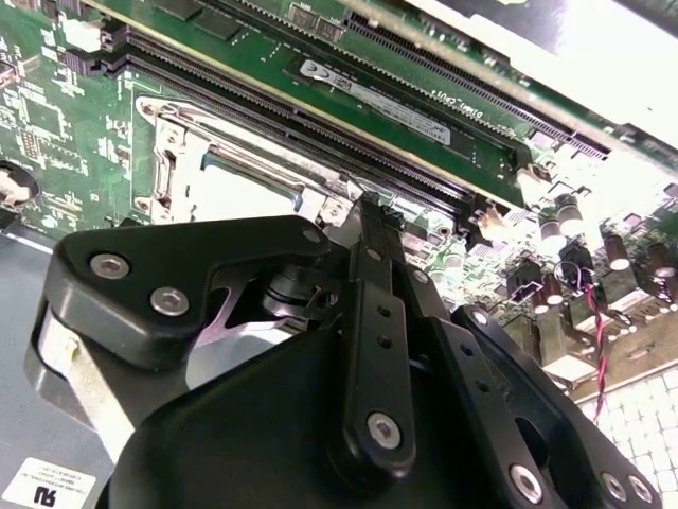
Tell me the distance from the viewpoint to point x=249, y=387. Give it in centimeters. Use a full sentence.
Along the camera's viewing axis, point x=249, y=387 is 6.8 cm out.
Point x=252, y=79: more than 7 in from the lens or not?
no
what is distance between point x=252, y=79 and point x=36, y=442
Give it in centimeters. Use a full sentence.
Measured in 3D, the distance from point x=252, y=79 to point x=36, y=442 is 18.7 cm.
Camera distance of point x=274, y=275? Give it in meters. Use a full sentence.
Measured from the camera, point x=274, y=275 is 0.107 m away.
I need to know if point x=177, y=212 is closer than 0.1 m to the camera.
no
